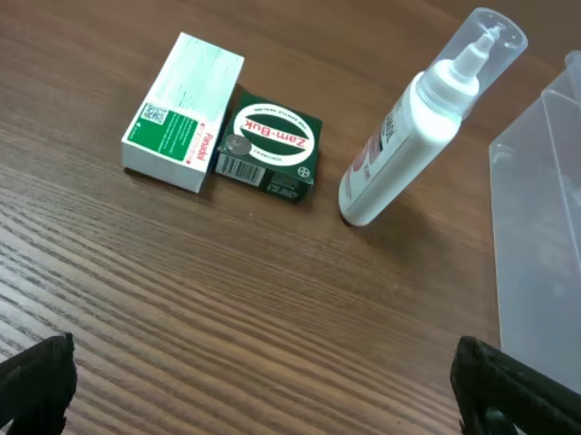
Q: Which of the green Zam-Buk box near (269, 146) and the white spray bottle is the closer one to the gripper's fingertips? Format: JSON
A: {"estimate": "white spray bottle"}
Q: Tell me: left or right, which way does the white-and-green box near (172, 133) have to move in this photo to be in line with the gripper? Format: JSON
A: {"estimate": "right"}
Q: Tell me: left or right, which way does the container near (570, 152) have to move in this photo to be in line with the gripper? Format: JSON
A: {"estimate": "left"}
